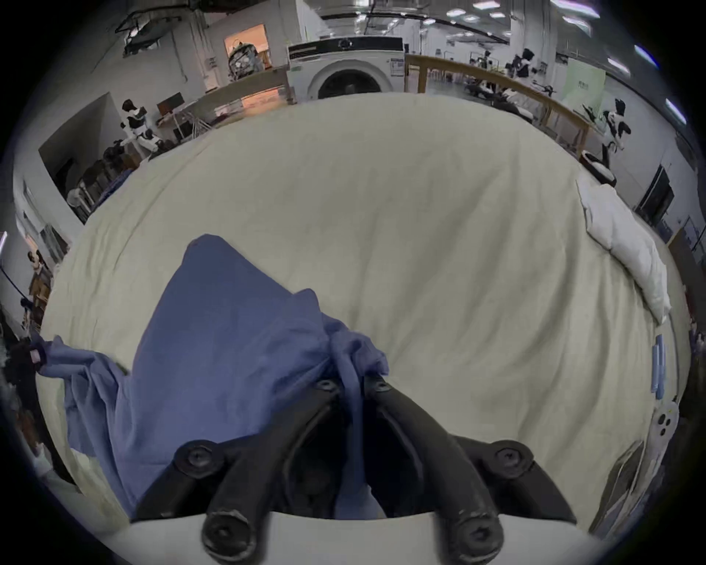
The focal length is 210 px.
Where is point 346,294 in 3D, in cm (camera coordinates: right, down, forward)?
(-0.4, 0.8, 13.9)

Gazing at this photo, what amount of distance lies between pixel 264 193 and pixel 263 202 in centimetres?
1.7

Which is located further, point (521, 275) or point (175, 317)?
point (521, 275)

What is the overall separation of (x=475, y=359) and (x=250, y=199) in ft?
0.84

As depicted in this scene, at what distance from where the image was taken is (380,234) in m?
0.16

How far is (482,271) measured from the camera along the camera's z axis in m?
0.14

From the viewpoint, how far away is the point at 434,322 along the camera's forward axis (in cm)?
12.3

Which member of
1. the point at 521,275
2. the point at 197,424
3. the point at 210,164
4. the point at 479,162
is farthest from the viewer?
the point at 210,164

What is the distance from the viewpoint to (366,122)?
0.976 ft

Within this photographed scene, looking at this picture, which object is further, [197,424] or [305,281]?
[305,281]

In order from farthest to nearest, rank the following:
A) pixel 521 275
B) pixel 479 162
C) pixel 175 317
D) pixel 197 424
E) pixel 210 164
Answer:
pixel 210 164 > pixel 479 162 > pixel 521 275 > pixel 175 317 > pixel 197 424

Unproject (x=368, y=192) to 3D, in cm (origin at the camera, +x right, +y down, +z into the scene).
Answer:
(1.5, -8.6, 18.8)

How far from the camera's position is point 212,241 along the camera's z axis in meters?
0.14

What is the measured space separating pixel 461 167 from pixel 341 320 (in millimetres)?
227

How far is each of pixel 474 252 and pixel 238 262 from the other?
0.563 ft

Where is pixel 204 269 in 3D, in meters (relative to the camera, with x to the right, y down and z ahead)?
(-0.103, -0.009, 0.121)

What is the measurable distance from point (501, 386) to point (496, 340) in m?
0.03

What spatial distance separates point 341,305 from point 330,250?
0.05 m

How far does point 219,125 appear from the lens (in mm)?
1106

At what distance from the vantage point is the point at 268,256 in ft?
0.53

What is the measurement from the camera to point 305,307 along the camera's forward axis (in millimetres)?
102

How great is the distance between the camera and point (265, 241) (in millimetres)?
169
